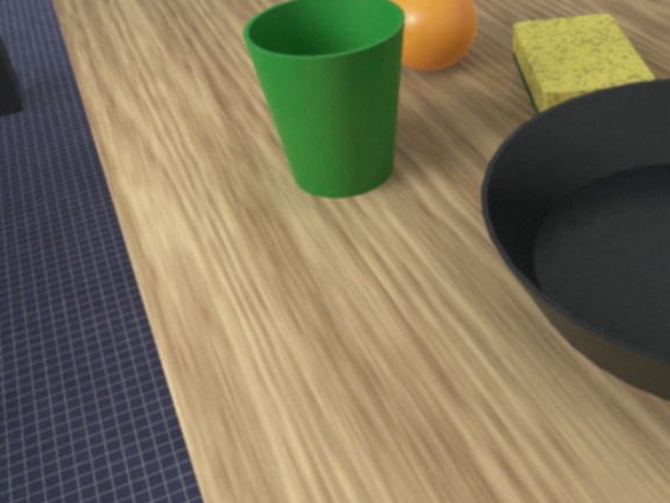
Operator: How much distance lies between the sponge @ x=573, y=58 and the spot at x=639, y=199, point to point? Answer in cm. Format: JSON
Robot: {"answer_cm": 13}
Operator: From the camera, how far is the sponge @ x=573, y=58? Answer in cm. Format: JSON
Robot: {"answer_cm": 52}
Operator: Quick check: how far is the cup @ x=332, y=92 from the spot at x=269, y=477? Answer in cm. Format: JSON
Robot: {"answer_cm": 20}
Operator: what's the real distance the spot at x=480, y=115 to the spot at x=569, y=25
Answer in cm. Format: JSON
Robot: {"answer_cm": 10}
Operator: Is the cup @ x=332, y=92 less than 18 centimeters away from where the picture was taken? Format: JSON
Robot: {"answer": false}
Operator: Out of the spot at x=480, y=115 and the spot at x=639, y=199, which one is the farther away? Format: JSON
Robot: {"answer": "spot at x=480, y=115"}
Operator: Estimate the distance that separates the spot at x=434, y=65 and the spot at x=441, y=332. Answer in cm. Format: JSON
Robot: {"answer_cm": 26}
